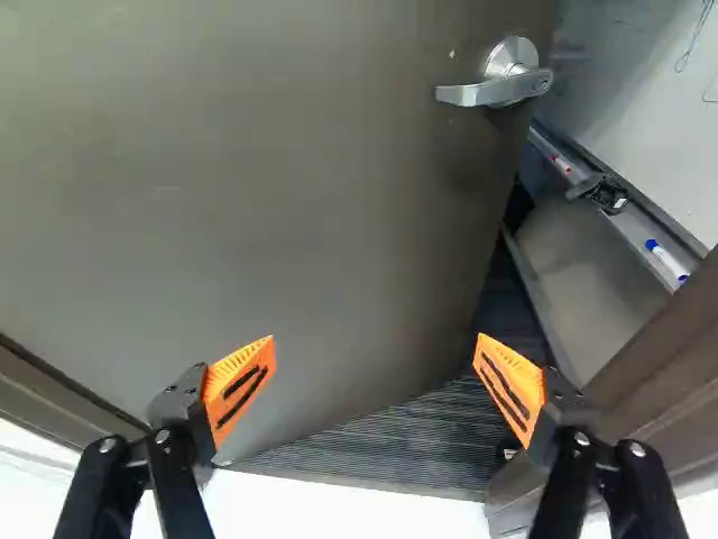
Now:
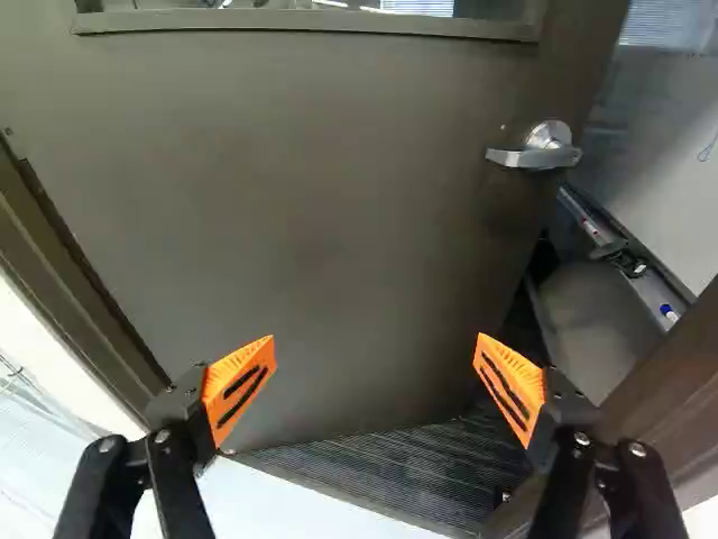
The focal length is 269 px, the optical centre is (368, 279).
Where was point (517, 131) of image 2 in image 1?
[472, 58]
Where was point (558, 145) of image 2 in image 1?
[522, 69]
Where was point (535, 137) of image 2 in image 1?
[494, 63]
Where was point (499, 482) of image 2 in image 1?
[501, 437]
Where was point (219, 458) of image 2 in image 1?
[216, 470]
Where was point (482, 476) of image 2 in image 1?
[484, 434]
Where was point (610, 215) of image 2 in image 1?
[583, 147]
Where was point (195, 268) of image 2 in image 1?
[110, 296]
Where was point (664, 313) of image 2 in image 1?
[650, 249]
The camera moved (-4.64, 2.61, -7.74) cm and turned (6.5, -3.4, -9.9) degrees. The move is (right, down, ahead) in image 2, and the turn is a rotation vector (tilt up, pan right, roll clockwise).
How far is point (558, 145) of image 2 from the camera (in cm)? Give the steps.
Same point in image 1: (522, 69)
Lens distortion: small
Corrected for the turn = (522, 69) rotated by (-6.5, 3.4, 9.9) degrees = (562, 136)
Disparity in y = 136 - 145 = -9 px, too small to triangulate
Depth ≈ 43.3 cm
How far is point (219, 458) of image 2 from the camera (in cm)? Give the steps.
Same point in image 1: (216, 470)
Lens distortion: small
Corrected for the turn = (216, 470) rotated by (-6.5, 3.4, 9.9) degrees = (190, 481)
Disparity in x = 190 - 219 = -29 px
Pixels from centre = 190 - 368 = -178 px
Depth = (focal length · move right - pixels from centre · move ahead) / disparity = (269 · (-4.64) - (-178) · (-7.74)) / (-29) = (-1248.16 - 1377.72) / (-29) = -2625.88 / (-29) = 90.5 cm
